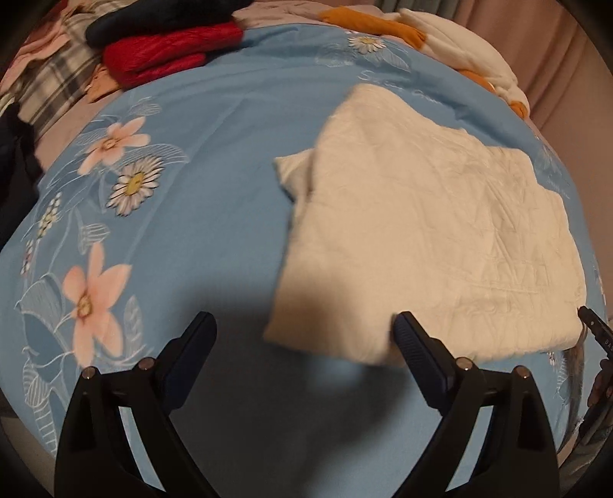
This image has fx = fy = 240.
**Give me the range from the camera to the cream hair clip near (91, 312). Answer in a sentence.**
This image doesn't seem to have a cream hair clip in it.

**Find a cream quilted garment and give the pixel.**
(429, 244)

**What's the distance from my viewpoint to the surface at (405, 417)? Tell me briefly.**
110 millimetres, roughly.

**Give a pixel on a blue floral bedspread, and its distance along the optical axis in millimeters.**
(191, 160), 186 millimetres

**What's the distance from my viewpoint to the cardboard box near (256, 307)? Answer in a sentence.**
I can't answer that: there isn't a cardboard box in the photo.

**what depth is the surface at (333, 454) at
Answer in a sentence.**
I'd say 97 millimetres.

